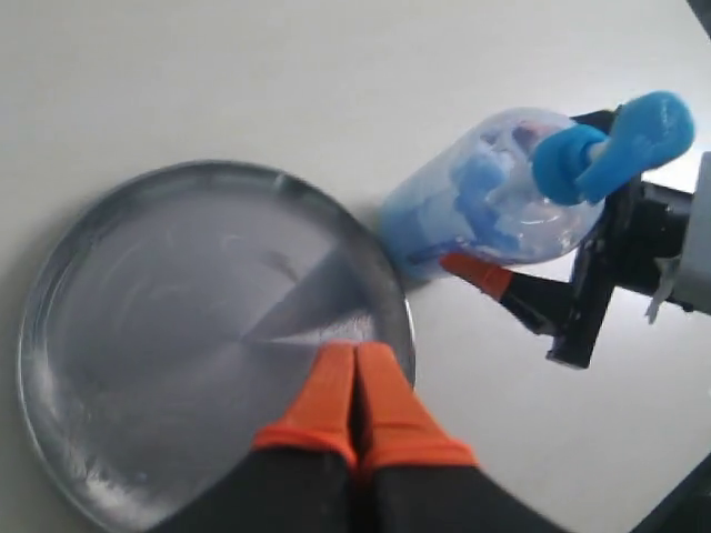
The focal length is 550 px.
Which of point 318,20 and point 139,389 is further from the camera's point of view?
point 318,20

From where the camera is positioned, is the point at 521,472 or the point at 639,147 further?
the point at 521,472

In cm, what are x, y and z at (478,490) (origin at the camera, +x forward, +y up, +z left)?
(6.8, -3.1, -1.5)

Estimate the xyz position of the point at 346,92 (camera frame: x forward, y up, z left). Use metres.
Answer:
(0.506, 0.138, 0.007)

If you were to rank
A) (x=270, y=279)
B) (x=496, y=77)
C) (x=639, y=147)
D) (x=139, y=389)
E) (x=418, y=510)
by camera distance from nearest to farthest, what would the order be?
(x=418, y=510), (x=639, y=147), (x=139, y=389), (x=270, y=279), (x=496, y=77)

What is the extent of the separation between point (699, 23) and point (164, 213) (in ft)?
2.732

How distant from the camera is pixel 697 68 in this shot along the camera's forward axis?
29.81 inches

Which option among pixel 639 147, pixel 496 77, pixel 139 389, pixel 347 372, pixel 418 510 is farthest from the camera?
pixel 496 77

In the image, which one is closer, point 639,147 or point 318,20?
point 639,147

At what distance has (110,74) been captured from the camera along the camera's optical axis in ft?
1.382

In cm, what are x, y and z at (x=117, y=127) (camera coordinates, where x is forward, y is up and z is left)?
(40.7, 8.5, 17.5)

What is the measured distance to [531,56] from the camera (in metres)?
0.631

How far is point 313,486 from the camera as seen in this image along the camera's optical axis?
0.067 meters

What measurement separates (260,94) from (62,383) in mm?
269

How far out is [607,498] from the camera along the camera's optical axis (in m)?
0.459

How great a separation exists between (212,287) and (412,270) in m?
0.152

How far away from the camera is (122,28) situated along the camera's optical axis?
1.445 ft

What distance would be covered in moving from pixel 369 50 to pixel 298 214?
207mm

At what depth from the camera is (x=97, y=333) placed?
346 millimetres

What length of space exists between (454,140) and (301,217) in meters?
0.195

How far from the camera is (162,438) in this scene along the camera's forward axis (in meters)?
0.341

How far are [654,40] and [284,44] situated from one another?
53.4 centimetres

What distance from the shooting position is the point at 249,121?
1.487 feet
